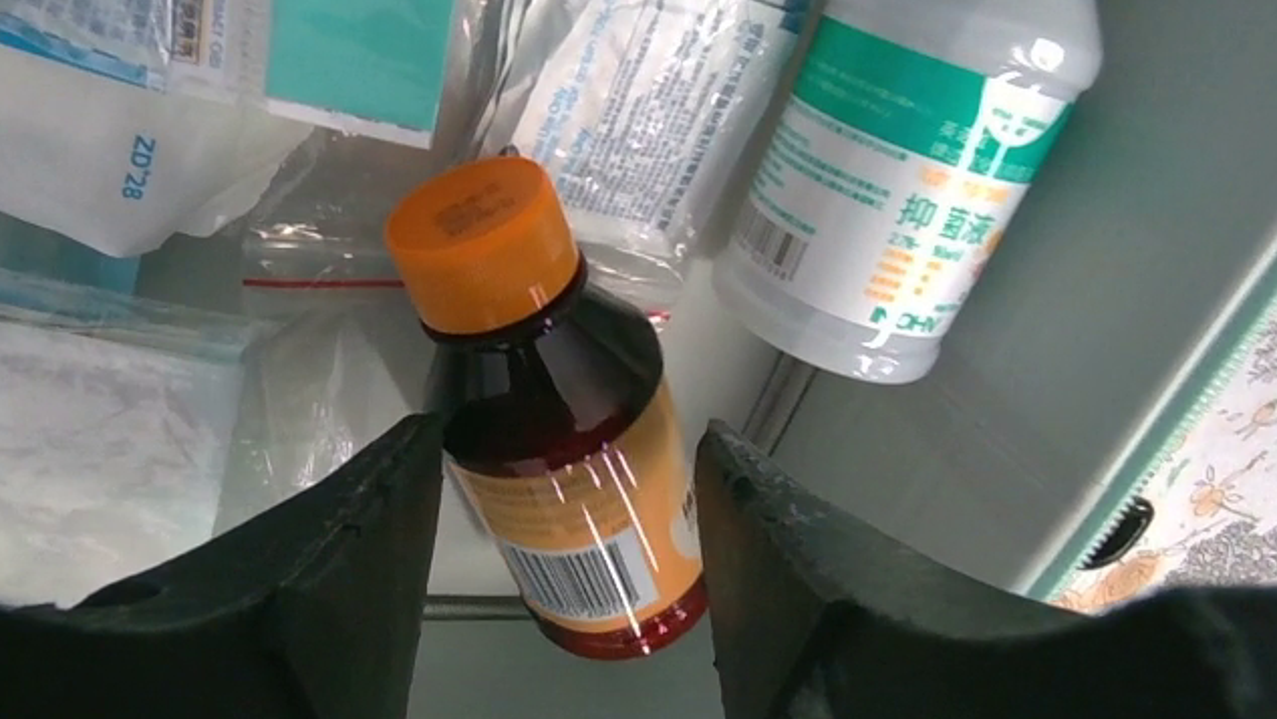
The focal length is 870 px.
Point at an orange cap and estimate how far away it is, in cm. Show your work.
Location: (480, 234)
Opposite edges: (403, 280), (562, 212)
Apparent size = √((562 - 403)² + (280 - 212)²) = 173 px
Physical size ≈ 2.6 cm
Depth = focal length × physical size / apparent size = 870 × 2.6 / 173 = 13.1 cm
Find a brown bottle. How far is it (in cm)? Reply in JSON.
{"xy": [562, 446], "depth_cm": 13.8}
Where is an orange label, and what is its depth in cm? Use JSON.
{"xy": [593, 522], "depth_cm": 14.8}
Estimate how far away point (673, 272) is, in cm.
18.1
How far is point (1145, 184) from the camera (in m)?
0.138
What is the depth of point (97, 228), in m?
0.111
